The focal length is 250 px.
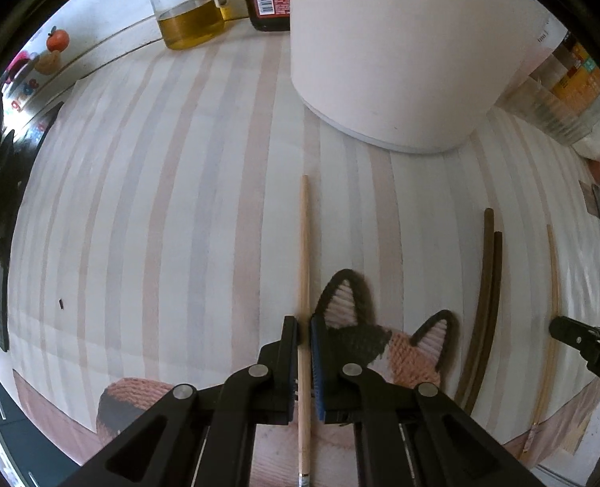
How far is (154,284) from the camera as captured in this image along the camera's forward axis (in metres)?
0.125

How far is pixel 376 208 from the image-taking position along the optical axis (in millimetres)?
134

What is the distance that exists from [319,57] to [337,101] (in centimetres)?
3.0

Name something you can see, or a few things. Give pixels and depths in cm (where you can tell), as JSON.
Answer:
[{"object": "cat-shaped mat", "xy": [384, 339], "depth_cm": 11.9}, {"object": "light wooden chopstick", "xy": [303, 251], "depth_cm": 12.6}, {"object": "oil jar", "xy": [188, 12]}, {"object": "dark bottle", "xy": [268, 8]}, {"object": "large white round container", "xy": [399, 60], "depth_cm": 8.8}]

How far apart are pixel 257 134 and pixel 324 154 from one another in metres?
0.046

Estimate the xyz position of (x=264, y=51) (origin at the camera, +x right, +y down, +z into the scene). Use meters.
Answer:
(-0.034, -0.180, 0.173)

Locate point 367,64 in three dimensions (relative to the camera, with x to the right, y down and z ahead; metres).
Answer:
(0.034, -0.092, 0.096)

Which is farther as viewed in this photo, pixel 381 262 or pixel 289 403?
pixel 381 262

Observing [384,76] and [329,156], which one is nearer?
[384,76]

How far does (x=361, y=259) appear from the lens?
0.127 meters

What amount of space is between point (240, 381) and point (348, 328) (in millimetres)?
70

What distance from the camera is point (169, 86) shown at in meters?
0.166

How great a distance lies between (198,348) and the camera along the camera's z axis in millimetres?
117

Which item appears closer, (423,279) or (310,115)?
(423,279)

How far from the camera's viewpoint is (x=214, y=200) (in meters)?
0.137

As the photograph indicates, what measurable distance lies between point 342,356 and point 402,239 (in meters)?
0.076

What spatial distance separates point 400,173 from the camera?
13.9cm

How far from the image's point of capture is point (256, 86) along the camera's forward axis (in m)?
0.160
